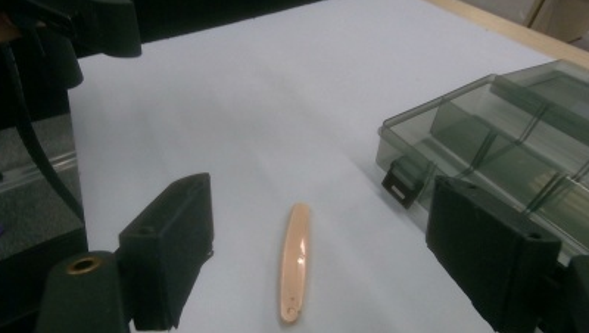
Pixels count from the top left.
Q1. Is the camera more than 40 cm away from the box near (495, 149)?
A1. Nope

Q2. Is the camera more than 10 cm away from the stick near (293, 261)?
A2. Yep

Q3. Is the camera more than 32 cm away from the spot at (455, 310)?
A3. Nope

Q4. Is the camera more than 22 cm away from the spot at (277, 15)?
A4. Yep

